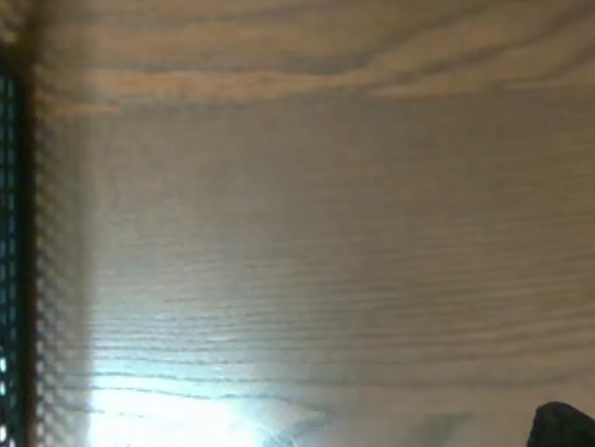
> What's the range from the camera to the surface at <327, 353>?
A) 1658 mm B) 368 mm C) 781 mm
B
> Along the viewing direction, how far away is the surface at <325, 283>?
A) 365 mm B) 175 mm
A
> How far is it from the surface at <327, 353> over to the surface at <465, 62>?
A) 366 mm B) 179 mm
B
